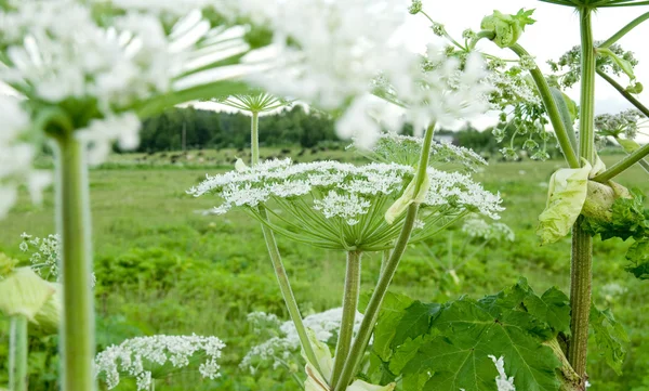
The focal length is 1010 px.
How far does the white flower umbel @ (x=345, y=200) lie from the point of view of this shot in feet? Round it. Say it as you would aloud.
=> Five feet.
Is the blurred white flower @ (x=291, y=340) nearer the camera than pixel (x=458, y=308), or is it the reverse?
=> Pixel (x=458, y=308).
pixel (x=605, y=126) vs pixel (x=488, y=29), which is further away
=> Pixel (x=605, y=126).
Give me the range from the camera to pixel (x=78, y=214). Use feet. Round it. Say it as you would aloud.
=> Three feet.
What distance is there between the blurred white flower @ (x=291, y=340) and the white flower umbel @ (x=345, y=200) in feet? Round it. Say it as you would aloud.
=> Two feet.
Could you tell me how far apart pixel (x=78, y=214) and pixel (x=605, y=126) really are in feet? Round it. Say it as you would aloud.
=> Four feet.
